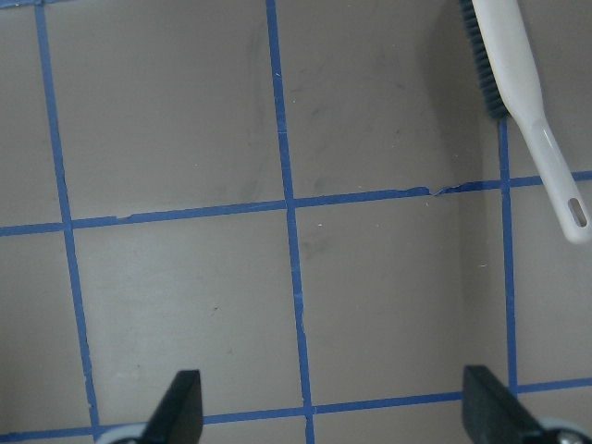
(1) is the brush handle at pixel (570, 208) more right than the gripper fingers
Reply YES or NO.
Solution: YES
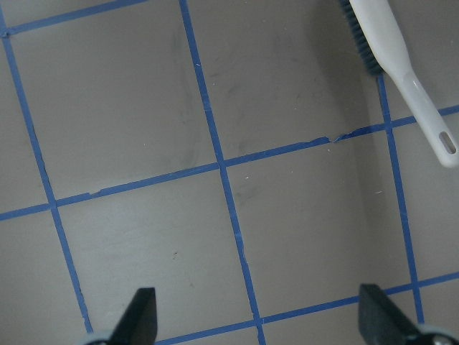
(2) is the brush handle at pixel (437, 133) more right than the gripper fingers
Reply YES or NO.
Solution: YES
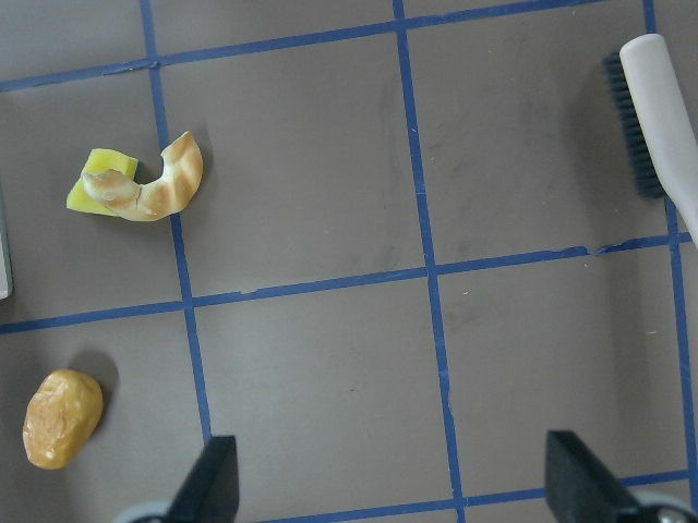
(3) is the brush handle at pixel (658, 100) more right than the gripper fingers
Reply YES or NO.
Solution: YES
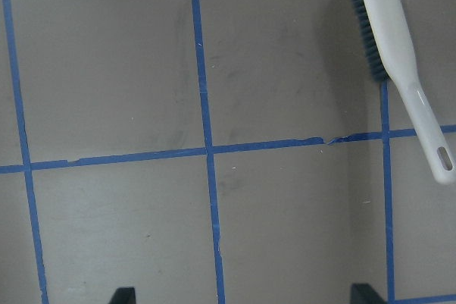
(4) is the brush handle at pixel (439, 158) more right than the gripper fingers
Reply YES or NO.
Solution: YES
